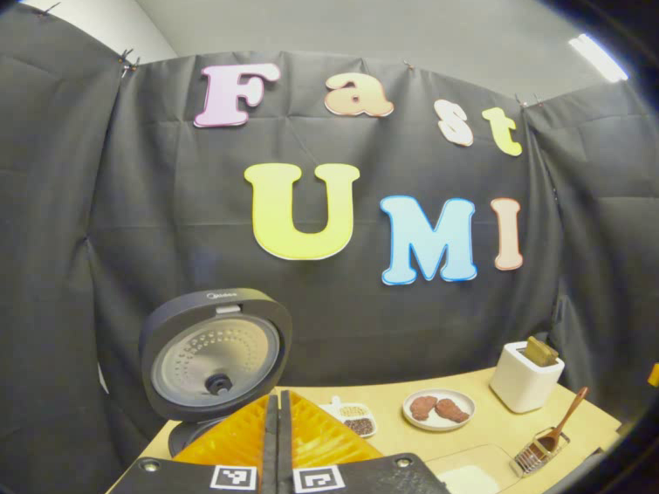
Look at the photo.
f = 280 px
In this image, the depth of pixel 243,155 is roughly 81 cm.
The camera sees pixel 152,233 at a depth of 72 cm.
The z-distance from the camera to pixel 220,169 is 79 cm.
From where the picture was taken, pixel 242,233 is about 79 cm away.
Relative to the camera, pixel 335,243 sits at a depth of 84 cm.
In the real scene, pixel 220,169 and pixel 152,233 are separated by 31 cm, point to point.
